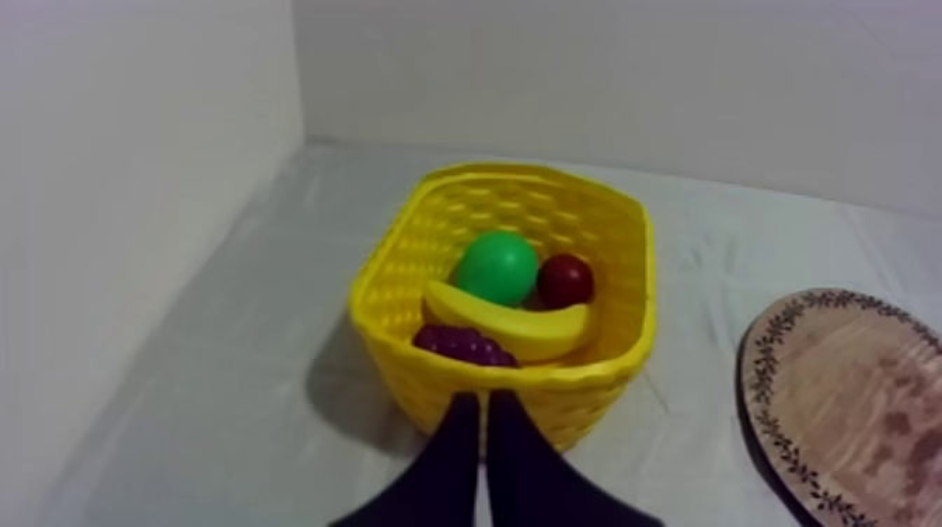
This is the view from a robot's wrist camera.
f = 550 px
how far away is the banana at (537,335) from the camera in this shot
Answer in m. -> 0.411 m.
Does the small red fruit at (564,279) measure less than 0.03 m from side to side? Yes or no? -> No
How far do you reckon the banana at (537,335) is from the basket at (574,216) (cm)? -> Looks like 11.8 cm.
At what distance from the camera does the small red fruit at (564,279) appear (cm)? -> About 45.1 cm.
